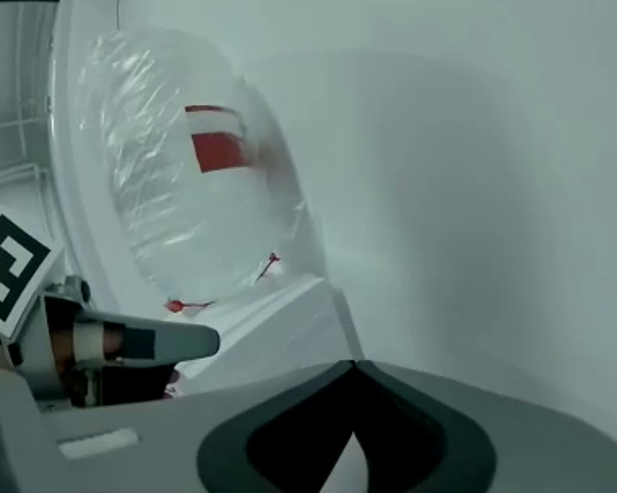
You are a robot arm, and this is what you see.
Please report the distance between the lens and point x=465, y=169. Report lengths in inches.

Around 10.9 in.

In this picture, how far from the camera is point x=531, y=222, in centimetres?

I'd say 24.1 cm.

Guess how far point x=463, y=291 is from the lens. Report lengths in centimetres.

Its depth is about 33.1 cm.

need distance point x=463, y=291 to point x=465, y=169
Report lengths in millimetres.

I'd say 190 mm.

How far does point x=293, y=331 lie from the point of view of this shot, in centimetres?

That's 37.8 cm.

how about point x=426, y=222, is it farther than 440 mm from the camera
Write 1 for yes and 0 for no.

0

